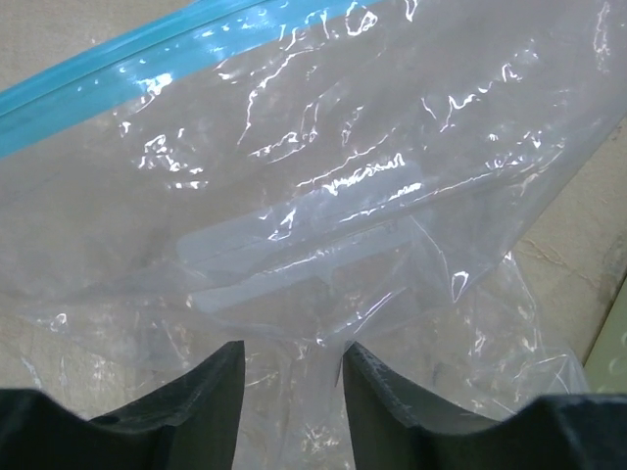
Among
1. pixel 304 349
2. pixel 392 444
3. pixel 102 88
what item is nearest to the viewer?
pixel 392 444

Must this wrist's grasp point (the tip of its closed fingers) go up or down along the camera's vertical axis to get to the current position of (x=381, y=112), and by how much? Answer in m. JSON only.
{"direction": "up", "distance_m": 0.072}

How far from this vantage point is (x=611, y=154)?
23.5cm

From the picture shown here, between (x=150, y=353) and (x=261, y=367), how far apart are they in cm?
5.2

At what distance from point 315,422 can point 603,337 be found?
0.503 feet

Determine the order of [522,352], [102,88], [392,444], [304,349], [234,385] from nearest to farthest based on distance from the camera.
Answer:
1. [392,444]
2. [102,88]
3. [234,385]
4. [304,349]
5. [522,352]

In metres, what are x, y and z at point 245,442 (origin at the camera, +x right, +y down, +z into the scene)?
(-0.032, 0.098, 0.197)

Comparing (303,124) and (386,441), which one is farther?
(303,124)

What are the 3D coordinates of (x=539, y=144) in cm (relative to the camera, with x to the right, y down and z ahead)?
(6.8, -2.7, 13.0)

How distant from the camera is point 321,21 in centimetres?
10.5

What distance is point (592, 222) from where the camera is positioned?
0.759 feet

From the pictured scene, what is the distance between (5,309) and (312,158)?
0.160m

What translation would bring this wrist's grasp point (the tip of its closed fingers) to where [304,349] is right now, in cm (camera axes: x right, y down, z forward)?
(0.3, 1.6, 5.4)

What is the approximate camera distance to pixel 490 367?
21.9 cm

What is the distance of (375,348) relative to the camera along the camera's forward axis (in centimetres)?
21.0

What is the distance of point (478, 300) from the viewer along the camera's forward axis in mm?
219

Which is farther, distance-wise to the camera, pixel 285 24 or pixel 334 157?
pixel 334 157

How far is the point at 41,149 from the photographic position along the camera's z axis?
0.354 ft

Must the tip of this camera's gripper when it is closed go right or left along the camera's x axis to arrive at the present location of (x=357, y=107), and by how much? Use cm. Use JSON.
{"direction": "right", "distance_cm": 2.0}

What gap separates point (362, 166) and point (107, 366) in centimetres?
15.3

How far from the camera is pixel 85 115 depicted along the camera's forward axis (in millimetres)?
100

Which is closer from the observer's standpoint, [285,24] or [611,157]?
[285,24]

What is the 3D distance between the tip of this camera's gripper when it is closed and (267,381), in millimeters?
63

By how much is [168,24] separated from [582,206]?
226 millimetres

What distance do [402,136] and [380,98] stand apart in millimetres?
13

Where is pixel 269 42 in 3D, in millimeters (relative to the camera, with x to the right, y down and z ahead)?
(-11, -46, 102)

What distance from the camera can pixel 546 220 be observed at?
0.747ft
